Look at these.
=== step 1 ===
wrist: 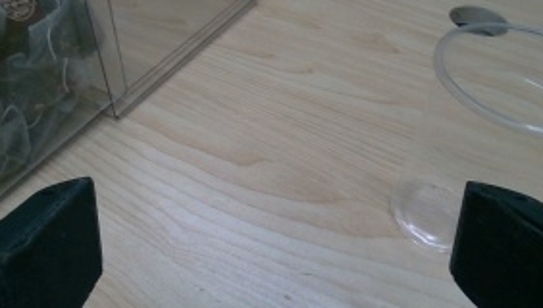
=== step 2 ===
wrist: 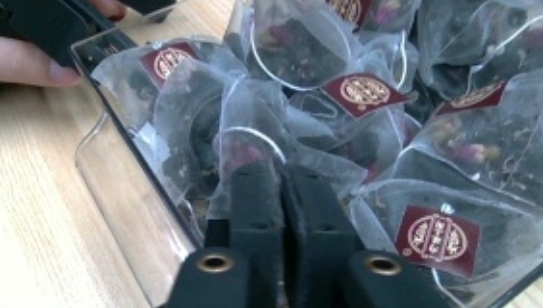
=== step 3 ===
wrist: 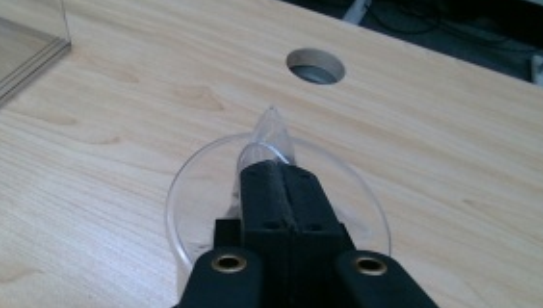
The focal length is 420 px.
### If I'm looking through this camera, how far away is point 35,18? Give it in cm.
The camera is 27.2 centimetres from point 35,18.

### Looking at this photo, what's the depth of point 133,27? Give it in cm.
About 35.2 centimetres from the camera.

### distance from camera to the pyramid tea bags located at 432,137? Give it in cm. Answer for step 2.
Approximately 13.4 centimetres.

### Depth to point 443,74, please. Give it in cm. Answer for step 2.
It's 16.7 centimetres away.

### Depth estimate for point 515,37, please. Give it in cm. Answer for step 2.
It's 15.6 centimetres away.

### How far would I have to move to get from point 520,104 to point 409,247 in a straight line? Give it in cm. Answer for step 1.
Looks like 8.4 centimetres.

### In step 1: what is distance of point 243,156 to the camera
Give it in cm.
Roughly 25.2 centimetres from the viewpoint.

